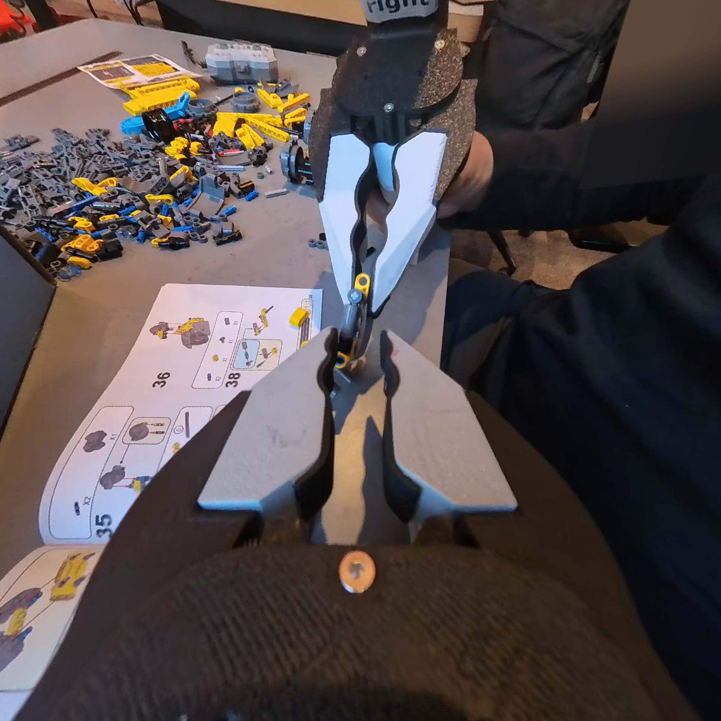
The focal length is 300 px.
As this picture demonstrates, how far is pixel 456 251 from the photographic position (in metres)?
1.345

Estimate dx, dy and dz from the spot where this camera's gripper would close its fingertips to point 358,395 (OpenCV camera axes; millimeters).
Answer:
(-1, 39, 53)

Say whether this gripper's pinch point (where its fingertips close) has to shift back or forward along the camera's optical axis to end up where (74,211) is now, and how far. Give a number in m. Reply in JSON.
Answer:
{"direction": "forward", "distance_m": 0.125}

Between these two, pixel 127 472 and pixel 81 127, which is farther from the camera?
pixel 81 127

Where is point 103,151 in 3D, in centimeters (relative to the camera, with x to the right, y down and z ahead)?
(-28.0, -22.8, 32.9)

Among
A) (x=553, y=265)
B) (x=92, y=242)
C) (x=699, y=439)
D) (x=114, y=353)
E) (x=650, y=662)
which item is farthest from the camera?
(x=553, y=265)

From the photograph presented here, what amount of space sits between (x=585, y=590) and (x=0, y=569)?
23.4 cm

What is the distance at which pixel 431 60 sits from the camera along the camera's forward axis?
163mm

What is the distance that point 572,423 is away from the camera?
205 mm

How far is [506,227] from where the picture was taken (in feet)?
1.083

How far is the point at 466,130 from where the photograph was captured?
15.8 cm

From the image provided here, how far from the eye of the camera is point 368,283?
0.519ft

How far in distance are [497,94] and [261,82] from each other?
735 millimetres

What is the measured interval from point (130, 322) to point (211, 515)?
0.722 ft

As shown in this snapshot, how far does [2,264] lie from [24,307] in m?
0.027

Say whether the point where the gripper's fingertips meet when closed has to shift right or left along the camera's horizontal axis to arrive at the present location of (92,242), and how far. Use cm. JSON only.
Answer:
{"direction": "left", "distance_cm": 22.9}

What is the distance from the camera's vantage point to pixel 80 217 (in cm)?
27.2

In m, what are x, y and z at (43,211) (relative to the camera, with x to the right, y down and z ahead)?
(-0.287, -0.135, 0.274)

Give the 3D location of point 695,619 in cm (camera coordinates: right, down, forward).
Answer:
(17.2, 13.3, 15.5)

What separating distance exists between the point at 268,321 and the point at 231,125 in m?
0.324

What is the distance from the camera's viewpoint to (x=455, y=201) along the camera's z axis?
0.254m

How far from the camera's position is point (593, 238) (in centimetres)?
39.2

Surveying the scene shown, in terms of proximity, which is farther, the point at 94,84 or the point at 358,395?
the point at 94,84

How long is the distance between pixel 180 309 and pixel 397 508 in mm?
226

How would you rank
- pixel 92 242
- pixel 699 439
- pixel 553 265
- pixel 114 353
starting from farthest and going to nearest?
pixel 553 265, pixel 92 242, pixel 114 353, pixel 699 439

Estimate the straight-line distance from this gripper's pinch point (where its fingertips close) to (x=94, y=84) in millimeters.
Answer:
617
